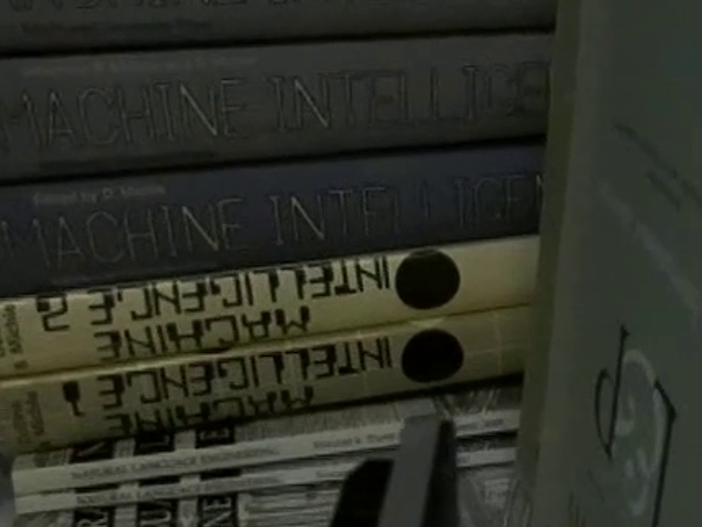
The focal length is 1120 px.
Query: checking depth order, pixel (670, 202) or pixel (405, 257) nearer the camera?
Result: Pixel (670, 202).
Query: Work out how far pixel (388, 128) is from pixel (670, 202).
Result: Around 14.4 cm.
Query: how far is pixel (488, 59) from pixel (198, 179) in real life
Result: Around 10.3 cm.
